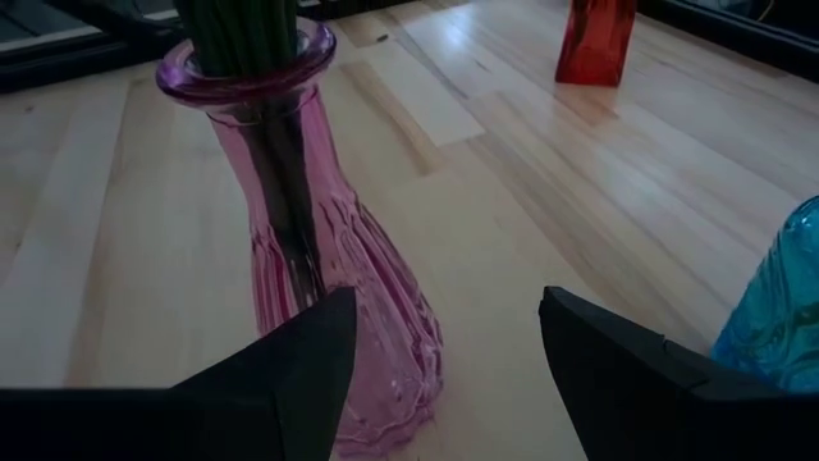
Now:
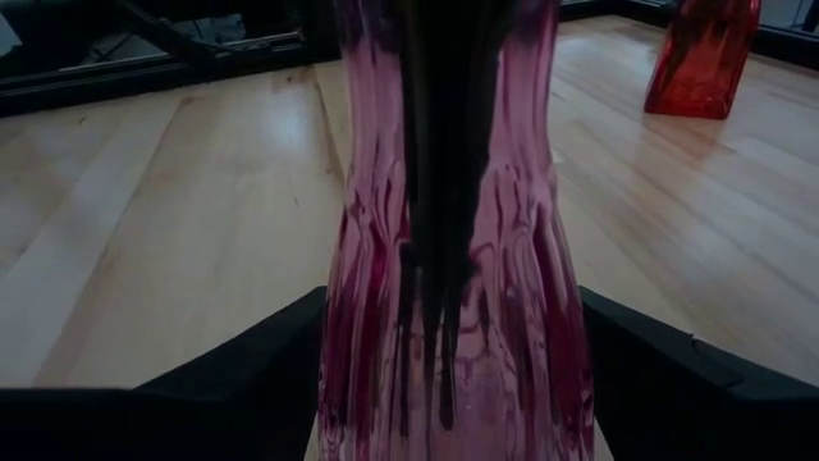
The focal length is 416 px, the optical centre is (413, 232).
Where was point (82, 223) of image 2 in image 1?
[67, 213]
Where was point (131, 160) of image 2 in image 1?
[96, 149]
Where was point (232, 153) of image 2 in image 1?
[194, 136]
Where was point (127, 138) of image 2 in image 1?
[85, 126]
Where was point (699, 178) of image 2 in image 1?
[589, 142]
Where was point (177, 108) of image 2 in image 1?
[128, 91]
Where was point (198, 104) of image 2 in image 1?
[150, 86]
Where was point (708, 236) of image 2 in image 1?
[588, 191]
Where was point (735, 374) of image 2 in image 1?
on the gripper
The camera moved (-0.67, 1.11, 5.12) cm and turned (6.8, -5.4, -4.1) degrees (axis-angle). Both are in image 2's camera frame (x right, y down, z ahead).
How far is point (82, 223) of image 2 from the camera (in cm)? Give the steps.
Same point in image 1: (67, 213)
Lens distortion: small
With the camera's turn undone = (67, 213) rotated by (-6.8, 5.4, 4.1) degrees = (129, 240)
Disparity in x = 129 - 82 = 47 px
Pixels from centre = 129 - 413 = -284 px
Depth = (focal length * move right - pixels from centre * move ahead) / disparity = (416 * (-0.67) - (-284) * 5.12) / 47 = (-278.72 - (-1454.08)) / 47 = 1175.36 / 47 = 25.0 cm
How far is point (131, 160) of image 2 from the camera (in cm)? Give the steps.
Same point in image 1: (96, 149)
Lens distortion: small
With the camera's turn undone = (96, 149) rotated by (-6.8, 5.4, 4.1) degrees = (163, 184)
Disparity in x = 163 - 131 = 32 px
Pixels from centre = 163 - 413 = -250 px
Depth = (focal length * move right - pixels from centre * move ahead) / disparity = (416 * (-0.67) - (-250) * 5.12) / 32 = (-278.72 - (-1280)) / 32 = 1001.28 / 32 = 31.3 cm
